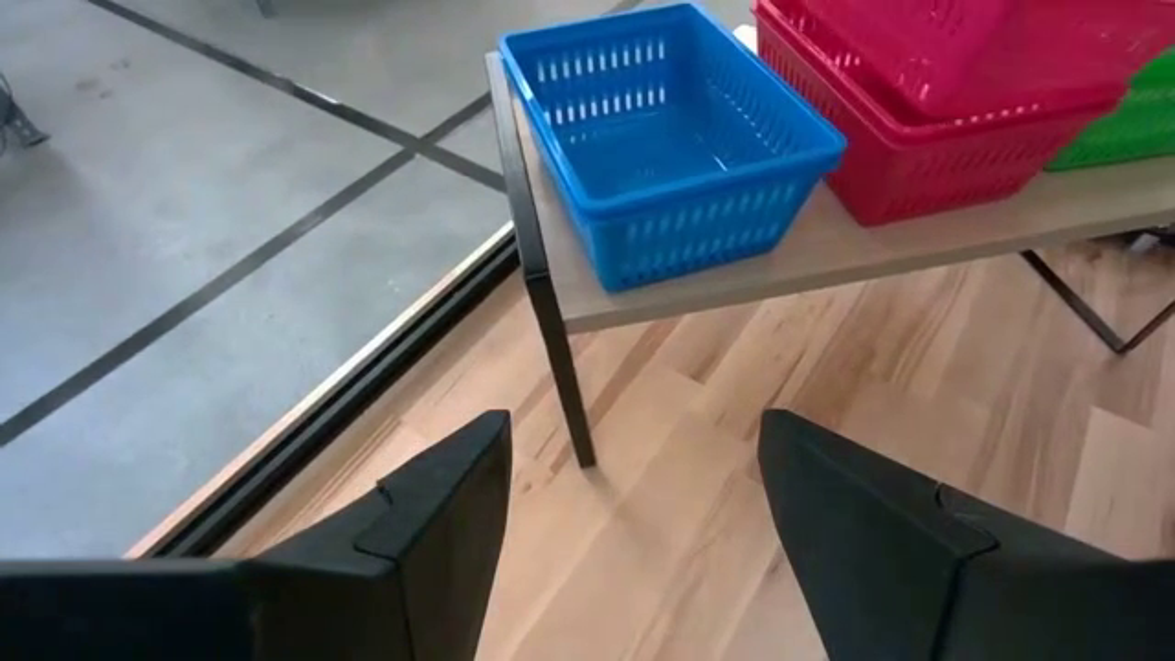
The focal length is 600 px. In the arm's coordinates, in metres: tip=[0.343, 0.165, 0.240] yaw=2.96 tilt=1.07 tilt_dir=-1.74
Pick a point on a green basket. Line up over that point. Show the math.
Green basket: pixel (1128, 136)
Where the gripper would land: below the picture
Error right in the picture ≈ 0.265 m
Error up in the picture ≈ 0.219 m
Picture right, in the arm's axes = (cos(yaw), sin(yaw)) = (cos(2.96), sin(2.96)) = (-0.984, 0.181)
Picture up, in the arm's axes = (-sin(yaw), cos(yaw)) = (-0.181, -0.984)
Move = error right * picture right + error up * picture up = 0.265 * (-0.984, 0.181) + 0.219 * (-0.181, -0.984) = (-0.300, -0.168) m
New position = tip + move = (0.343, 0.165) + (-0.300, -0.168) = (0.043, -0.003) m
Length of the move = sqrt((-0.300)^2 + (-0.168)^2) = 0.344 m
Lined up already (within 0.02 m)? 0.344 >= 0.02, so no
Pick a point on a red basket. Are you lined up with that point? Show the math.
Red basket: pixel (920, 168)
Where the gripper would land: below the picture
Error right in the picture ≈ 0.137 m
Error up in the picture ≈ 0.175 m
Picture right, in the arm's axes = (cos(yaw), sin(yaw)) = (cos(2.96), sin(2.96)) = (-0.984, 0.181)
Picture up, in the arm's axes = (-sin(yaw), cos(yaw)) = (-0.181, -0.984)
Move = error right * picture right + error up * picture up = 0.137 * (-0.984, 0.181) + 0.175 * (-0.181, -0.984) = (-0.166, -0.147) m
New position = tip + move = (0.343, 0.165) + (-0.166, -0.147) = (0.177, 0.018) m
Length of the move = sqrt((-0.166)^2 + (-0.147)^2) = 0.222 m
Lined up (within 0.02 m)? 0.222 >= 0.02, so no
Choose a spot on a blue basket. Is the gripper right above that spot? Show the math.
Blue basket: pixel (687, 145)
Where the gripper would land: below the picture
Error right in the picture ≈ 0.041 m
Error up in the picture ≈ 0.240 m
Picture right, in the arm's axes = (cos(yaw), sin(yaw)) = (cos(2.96), sin(2.96)) = (-0.984, 0.181)
Picture up, in the arm's axes = (-sin(yaw), cos(yaw)) = (-0.181, -0.984)
Move = error right * picture right + error up * picture up = 0.041 * (-0.984, 0.181) + 0.240 * (-0.181, -0.984) = (-0.084, -0.229) m
New position = tip + move = (0.343, 0.165) + (-0.084, -0.229) = (0.259, -0.064) m
Length of the move = sqrt((-0.084)^2 + (-0.229)^2) = 0.244 m
Lined up (within 0.02 m)? 0.244 >= 0.02, so no
